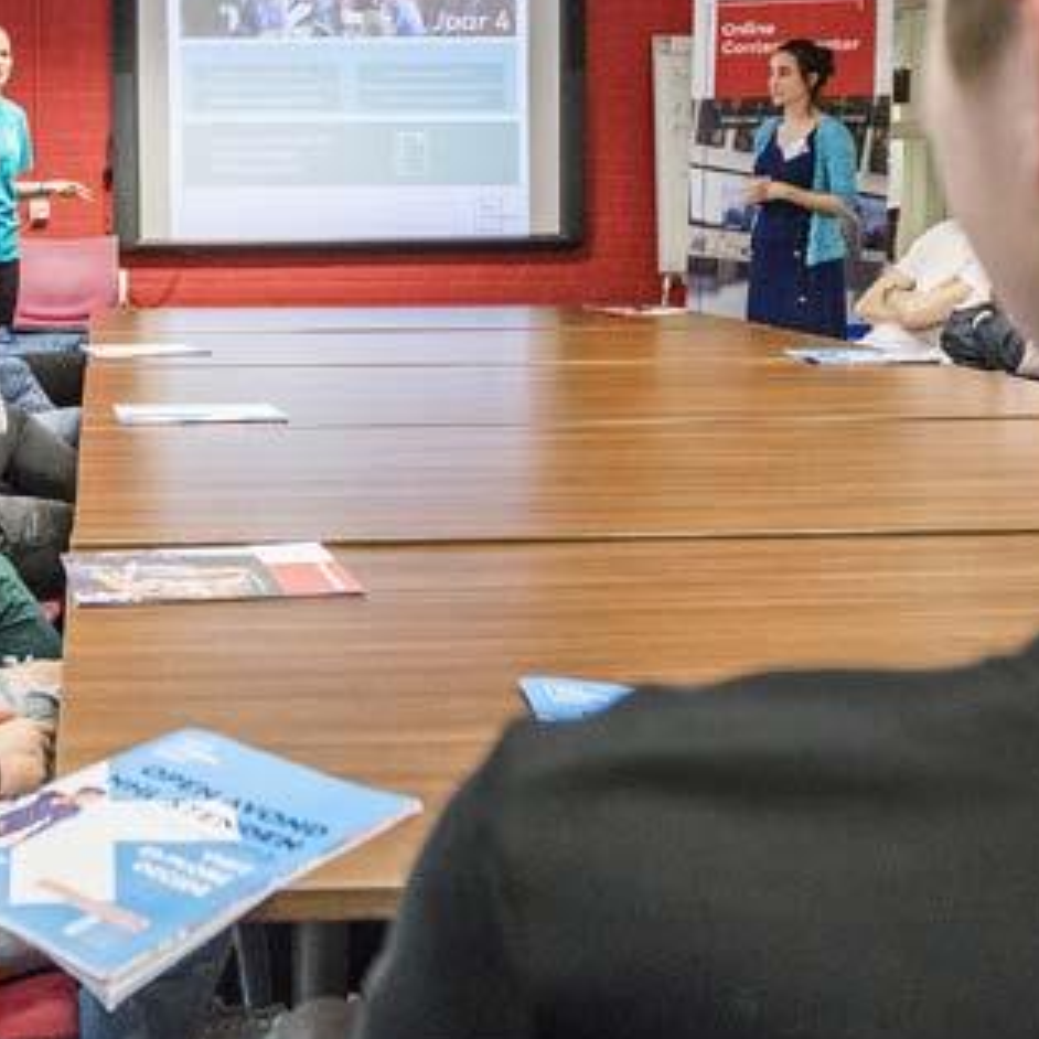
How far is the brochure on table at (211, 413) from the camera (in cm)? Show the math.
Opposite edges: (113, 414), (287, 414)
Actual span ≈ 29.6 cm
Span in pixels = 287 - 113 = 174 px
Focal length ≈ 1870 px
Distance from the camera = focal length × actual span / span in pixels = 1870 × 29.6 / 174 = 318.1 cm
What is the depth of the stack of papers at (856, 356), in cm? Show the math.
Opposite edges: (787, 354), (939, 355)
Actual span ≈ 34.0 cm
Span in pixels = √((939 - 787)² + (355 - 354)²) = 152 px
Distance from the camera = focal length × actual span / span in pixels = 1870 × 34.0 / 152 = 418.3 cm
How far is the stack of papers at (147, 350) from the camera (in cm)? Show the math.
Opposite edges: (84, 350), (210, 350)
Actual span ≈ 30.8 cm
Span in pixels = 210 - 84 = 126 px
Distance from the camera = focal length × actual span / span in pixels = 1870 × 30.8 / 126 = 457.1 cm
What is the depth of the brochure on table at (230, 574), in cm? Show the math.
Opposite edges: (65, 580), (348, 569)
Actual span ≈ 28.8 cm
Span in pixels = √((348 - 65)² + (580 - 569)²) = 283 px
Distance from the camera = focal length × actual span / span in pixels = 1870 × 28.8 / 283 = 190.3 cm
